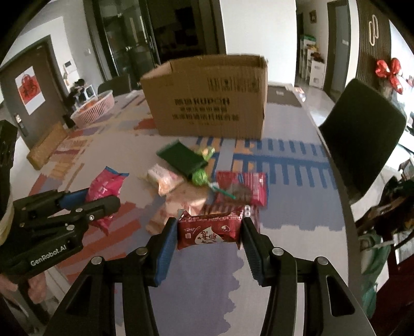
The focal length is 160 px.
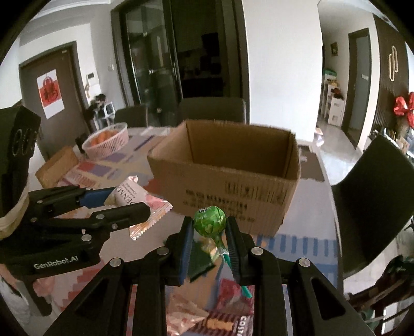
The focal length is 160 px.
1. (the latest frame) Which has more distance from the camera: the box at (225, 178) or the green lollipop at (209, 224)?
box
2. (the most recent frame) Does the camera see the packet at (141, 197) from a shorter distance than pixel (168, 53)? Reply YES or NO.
YES
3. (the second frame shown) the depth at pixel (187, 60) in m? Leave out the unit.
1.300
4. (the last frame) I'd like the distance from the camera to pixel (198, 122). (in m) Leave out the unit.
0.330
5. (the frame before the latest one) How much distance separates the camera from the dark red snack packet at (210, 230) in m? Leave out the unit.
0.105
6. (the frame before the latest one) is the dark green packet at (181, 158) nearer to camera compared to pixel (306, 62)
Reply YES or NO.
YES
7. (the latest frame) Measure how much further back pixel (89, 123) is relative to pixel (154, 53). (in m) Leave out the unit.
0.520
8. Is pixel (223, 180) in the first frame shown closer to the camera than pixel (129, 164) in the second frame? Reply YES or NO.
YES
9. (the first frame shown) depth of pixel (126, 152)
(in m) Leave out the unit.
0.344
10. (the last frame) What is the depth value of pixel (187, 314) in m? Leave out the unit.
0.152
